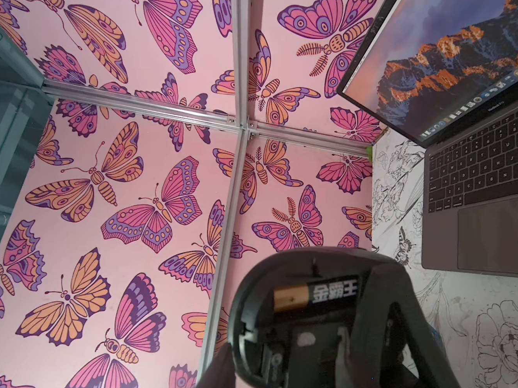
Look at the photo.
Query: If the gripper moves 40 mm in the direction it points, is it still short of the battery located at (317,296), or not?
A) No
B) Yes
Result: A
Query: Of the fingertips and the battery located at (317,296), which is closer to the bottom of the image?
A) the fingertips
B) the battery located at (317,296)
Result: A
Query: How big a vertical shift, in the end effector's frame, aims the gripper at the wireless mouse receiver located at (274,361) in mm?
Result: 11 mm down
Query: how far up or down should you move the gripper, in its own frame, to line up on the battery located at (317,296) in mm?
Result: 6 mm up
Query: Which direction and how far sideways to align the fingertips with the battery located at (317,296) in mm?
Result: 14 mm to the right
